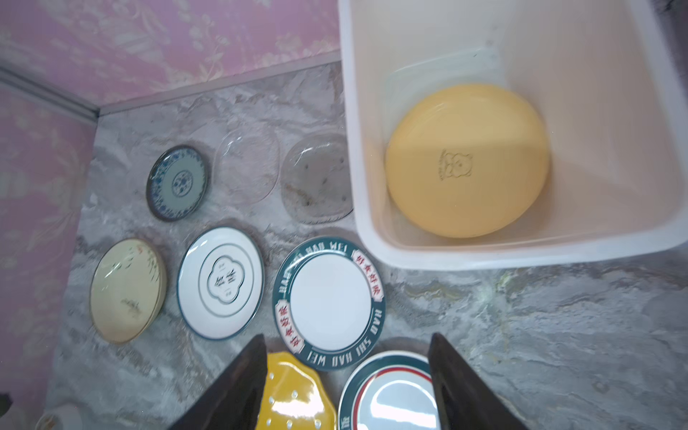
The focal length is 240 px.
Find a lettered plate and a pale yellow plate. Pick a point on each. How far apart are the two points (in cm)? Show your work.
Lettered plate: pixel (328, 293), depth: about 38.1 cm
Pale yellow plate: pixel (130, 278), depth: about 48.8 cm
Gap in the image plane: about 40.9 cm
Depth gap = 48.8 - 38.1 = 10.7 cm
Straight-line distance = sqrt(gap in the image plane^2 + depth gap^2) = sqrt(40.9^2 + 10.7^2) = 42.3 cm
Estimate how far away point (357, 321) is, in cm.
36.0
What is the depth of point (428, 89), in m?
0.399
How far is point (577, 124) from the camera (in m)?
0.239
